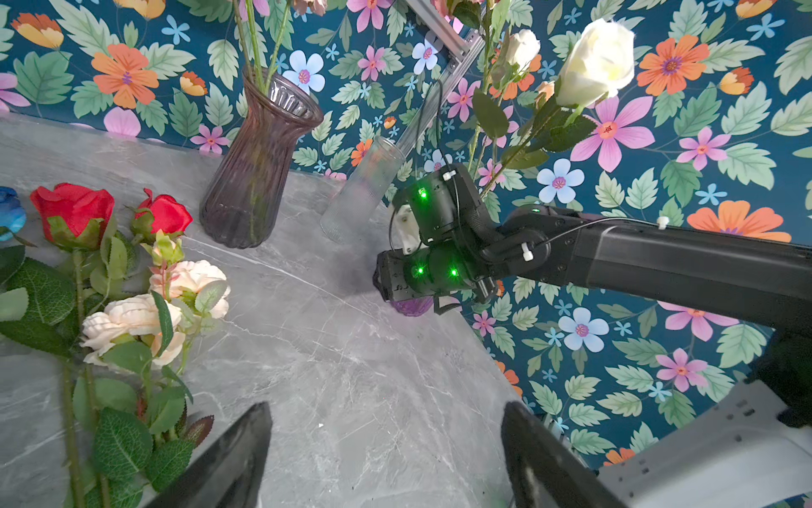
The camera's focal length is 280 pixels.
If the dark vase were slid straight up to the top edge of the photo, would it still be in the right half? Answer in JSON.
Answer: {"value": "no"}
If only the dark vase can be moved, which way, left or right, should it go in the camera image to line up with the gripper? Answer in JSON.
Answer: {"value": "right"}
